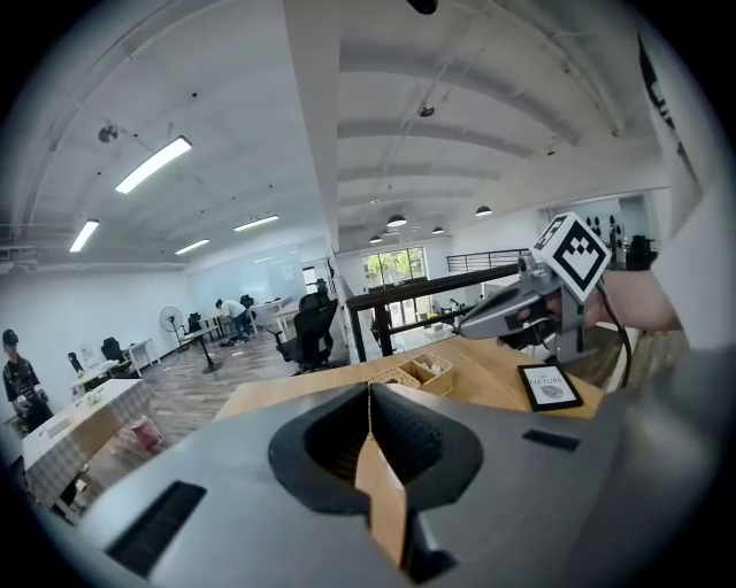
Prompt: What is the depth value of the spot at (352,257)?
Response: about 7.47 m

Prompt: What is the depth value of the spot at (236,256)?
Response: about 4.88 m

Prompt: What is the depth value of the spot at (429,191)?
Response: about 5.47 m

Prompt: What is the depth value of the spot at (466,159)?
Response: about 3.80 m

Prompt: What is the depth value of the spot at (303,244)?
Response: about 5.37 m

